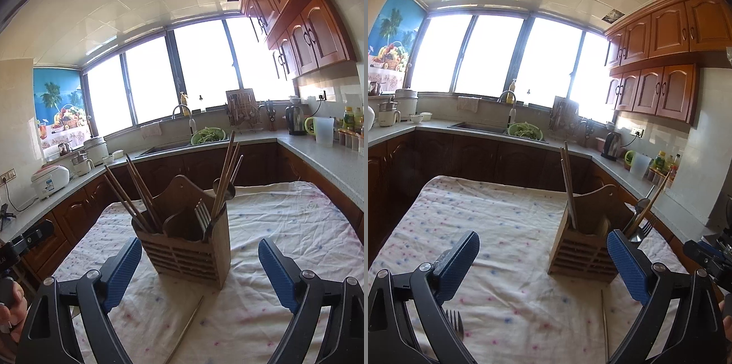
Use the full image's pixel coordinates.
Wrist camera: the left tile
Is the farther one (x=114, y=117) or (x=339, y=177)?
(x=114, y=117)

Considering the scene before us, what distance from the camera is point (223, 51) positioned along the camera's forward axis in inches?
59.24

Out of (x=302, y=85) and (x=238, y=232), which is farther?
(x=302, y=85)

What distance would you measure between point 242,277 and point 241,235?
4.86 inches

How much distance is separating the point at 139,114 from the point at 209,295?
7.085 ft

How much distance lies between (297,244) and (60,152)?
2.051m

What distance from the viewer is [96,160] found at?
167.1cm

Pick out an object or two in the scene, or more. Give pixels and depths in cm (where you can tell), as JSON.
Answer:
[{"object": "spoon", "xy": [230, 192], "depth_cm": 22.7}, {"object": "slatted wooden utensil holder", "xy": [188, 256], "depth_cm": 25.0}, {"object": "fork", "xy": [202, 212], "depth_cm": 20.0}, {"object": "counter", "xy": [349, 168]}]

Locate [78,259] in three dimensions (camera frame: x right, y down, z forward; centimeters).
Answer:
(-31.2, 22.1, 40.6)

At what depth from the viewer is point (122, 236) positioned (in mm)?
485

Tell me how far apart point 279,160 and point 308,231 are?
91.1 centimetres

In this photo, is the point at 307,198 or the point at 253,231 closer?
the point at 253,231

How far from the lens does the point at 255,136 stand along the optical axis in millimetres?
1217

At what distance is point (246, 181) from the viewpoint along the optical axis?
4.094 feet

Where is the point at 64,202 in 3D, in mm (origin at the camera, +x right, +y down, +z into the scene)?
(-825, 127, 992)

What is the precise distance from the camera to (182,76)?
1721 mm

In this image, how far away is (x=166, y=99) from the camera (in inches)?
74.30

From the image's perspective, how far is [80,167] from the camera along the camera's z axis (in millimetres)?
1427
